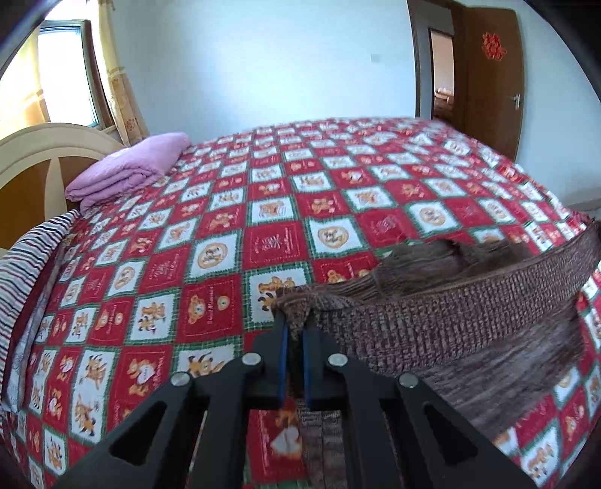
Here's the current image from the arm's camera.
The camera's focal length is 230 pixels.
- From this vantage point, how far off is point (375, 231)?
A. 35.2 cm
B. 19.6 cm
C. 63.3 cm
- A
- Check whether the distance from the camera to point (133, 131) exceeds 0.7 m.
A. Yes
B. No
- A
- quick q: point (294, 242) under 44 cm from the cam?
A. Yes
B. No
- A
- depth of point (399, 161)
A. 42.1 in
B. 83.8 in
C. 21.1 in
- C
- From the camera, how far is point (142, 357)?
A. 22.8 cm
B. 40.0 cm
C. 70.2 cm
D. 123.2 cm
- A
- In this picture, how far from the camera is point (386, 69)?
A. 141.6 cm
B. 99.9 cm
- A
